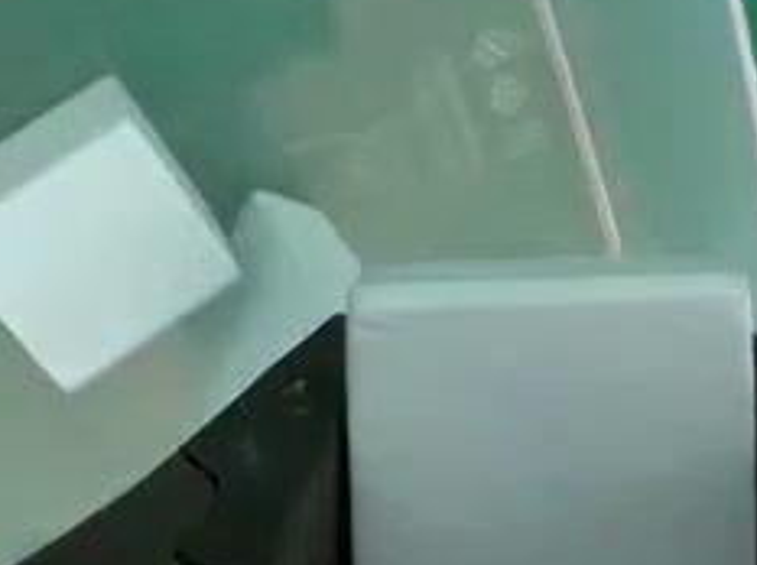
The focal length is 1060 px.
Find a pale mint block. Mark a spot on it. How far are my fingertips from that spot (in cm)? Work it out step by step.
Where the fingertips would meet: at (518, 366), depth: about 11.0 cm
Pale mint block: at (553, 495), depth: about 7.7 cm
Ahead = object depth - fingertip depth = 7.7 - 11.0 = -3.3 cm
Right of the fingertips: about 0.0 cm
Down from the fingertips: about 0.4 cm
Distance = sqrt(ahead^2 + right^2 + down^2) = sqrt((-3.3)^2 + 0.0^2 + 0.4^2) = 3.3 cm
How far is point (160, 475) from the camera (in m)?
0.07
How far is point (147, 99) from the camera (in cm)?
17.4
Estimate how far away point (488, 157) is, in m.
0.20
